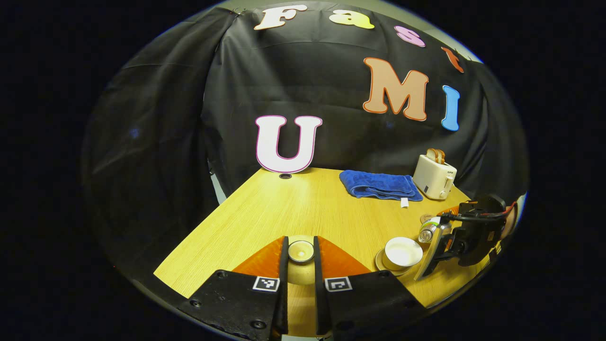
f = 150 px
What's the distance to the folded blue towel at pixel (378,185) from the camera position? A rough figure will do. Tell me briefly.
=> The range from the camera to the folded blue towel at pixel (378,185) is 52 centimetres.
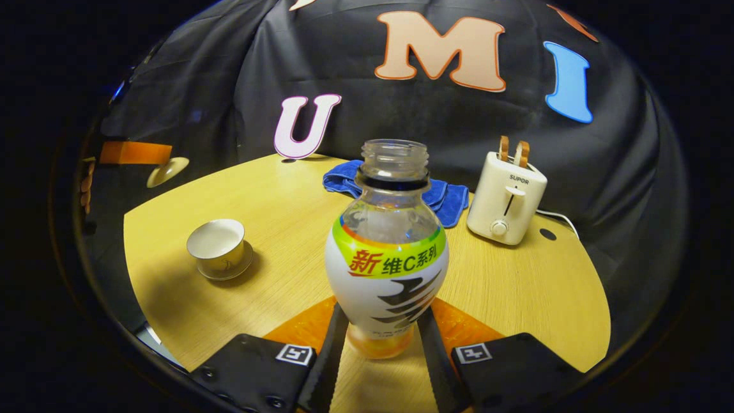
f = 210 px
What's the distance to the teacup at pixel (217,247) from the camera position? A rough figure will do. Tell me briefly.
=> The range from the camera to the teacup at pixel (217,247) is 24 centimetres.
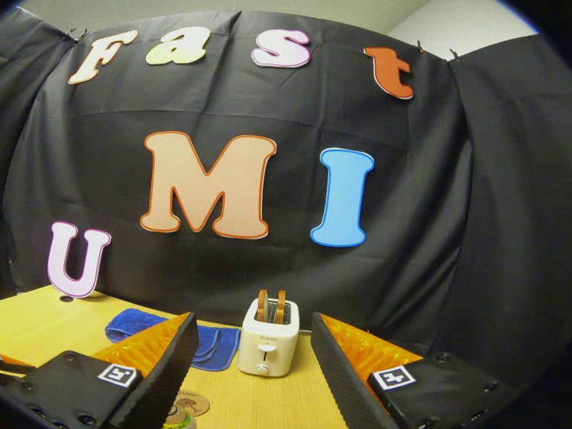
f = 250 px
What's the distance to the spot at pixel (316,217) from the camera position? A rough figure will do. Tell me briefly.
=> The range from the camera to the spot at pixel (316,217) is 66 centimetres.
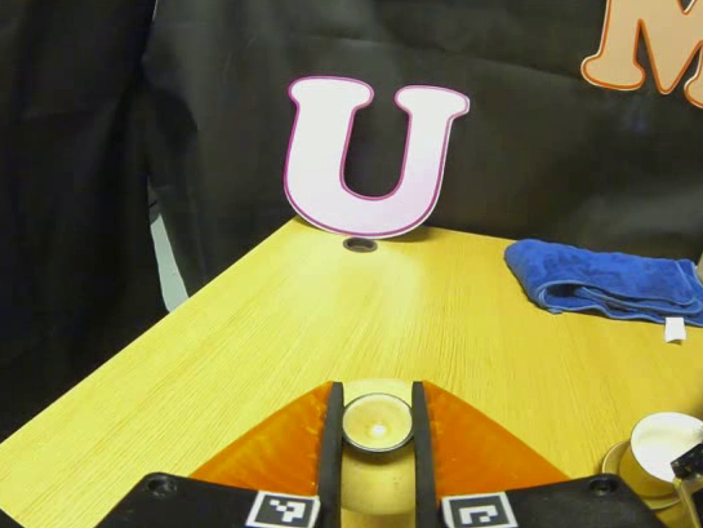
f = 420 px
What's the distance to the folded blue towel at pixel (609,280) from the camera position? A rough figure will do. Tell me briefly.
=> The range from the camera to the folded blue towel at pixel (609,280) is 50 centimetres.
